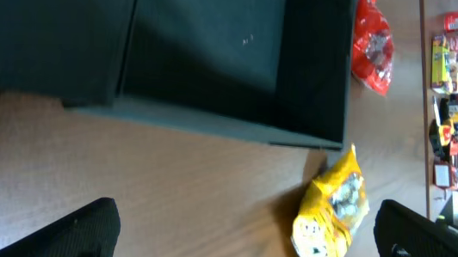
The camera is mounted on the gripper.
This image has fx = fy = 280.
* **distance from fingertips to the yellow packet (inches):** 10.2
